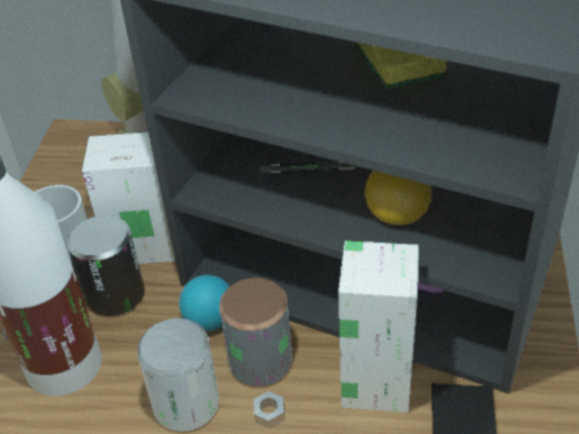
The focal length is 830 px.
[request] The can at pixel (179, 374) is how far from the camera? Use centimetres. No need to be exact.
[reply] 84 centimetres.
[request] how about the box at pixel (377, 324), is it farther than 200 centimetres from the camera
[reply] No.
[request] I need to know: is the pencil at pixel (306, 167) nearer the camera than the spot at (122, 106) is?
[reply] Yes.
